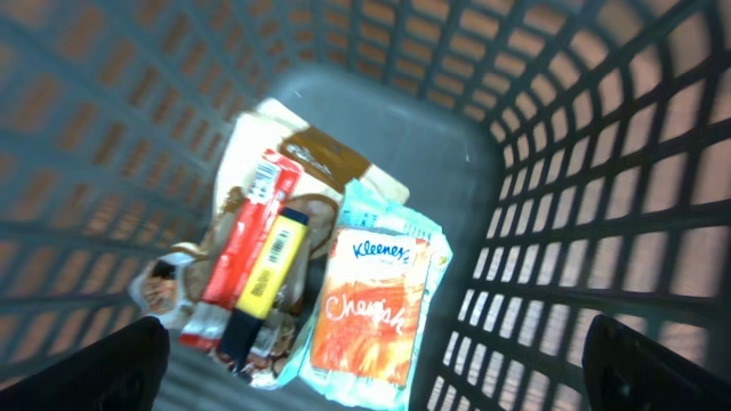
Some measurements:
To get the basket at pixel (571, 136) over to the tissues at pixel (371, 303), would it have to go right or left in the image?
Left
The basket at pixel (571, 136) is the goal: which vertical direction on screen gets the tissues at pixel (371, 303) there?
Up
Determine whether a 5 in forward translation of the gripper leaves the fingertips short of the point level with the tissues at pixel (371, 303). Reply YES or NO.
NO
